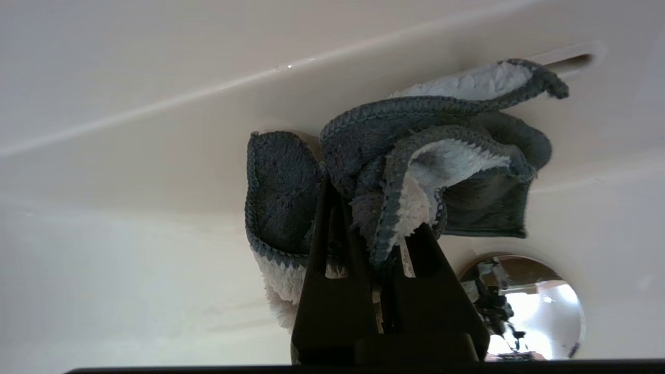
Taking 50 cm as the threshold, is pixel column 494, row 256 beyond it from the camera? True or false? false
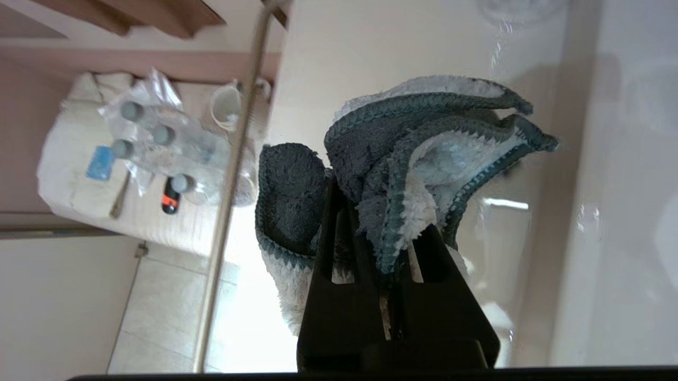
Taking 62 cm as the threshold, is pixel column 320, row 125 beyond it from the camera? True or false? false
